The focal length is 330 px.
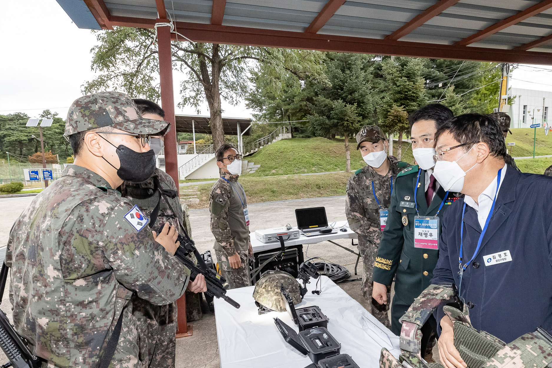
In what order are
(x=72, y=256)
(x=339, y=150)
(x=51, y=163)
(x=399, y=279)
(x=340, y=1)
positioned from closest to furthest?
(x=72, y=256) → (x=399, y=279) → (x=340, y=1) → (x=339, y=150) → (x=51, y=163)

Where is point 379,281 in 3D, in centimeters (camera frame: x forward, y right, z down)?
(256, 84, 80)

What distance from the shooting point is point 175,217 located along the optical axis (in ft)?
8.35

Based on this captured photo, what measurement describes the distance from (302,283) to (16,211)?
58.6 ft

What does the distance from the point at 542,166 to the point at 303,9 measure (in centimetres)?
2789

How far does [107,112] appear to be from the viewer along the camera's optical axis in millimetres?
1596

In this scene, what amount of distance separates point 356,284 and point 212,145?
74.7 feet

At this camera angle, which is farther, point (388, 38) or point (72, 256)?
point (388, 38)

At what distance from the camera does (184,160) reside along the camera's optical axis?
1149 inches

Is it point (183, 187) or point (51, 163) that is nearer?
point (183, 187)

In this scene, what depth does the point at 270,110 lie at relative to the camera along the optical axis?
3570 centimetres

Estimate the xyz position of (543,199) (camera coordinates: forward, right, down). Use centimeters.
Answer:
(117, 101, 6)

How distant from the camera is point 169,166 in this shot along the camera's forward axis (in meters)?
3.75

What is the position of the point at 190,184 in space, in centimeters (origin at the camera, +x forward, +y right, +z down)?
(2161, -533, 12)

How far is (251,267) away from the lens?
4.71 meters

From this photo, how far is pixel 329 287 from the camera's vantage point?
9.28 ft

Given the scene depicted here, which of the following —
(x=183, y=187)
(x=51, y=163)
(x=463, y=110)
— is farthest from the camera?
(x=51, y=163)

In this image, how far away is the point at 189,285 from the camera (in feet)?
7.63

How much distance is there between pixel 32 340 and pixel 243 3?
355cm

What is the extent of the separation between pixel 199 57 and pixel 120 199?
15.3m

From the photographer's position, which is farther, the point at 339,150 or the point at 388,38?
the point at 339,150

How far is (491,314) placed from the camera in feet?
4.01

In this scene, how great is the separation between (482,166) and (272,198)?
15.8 meters
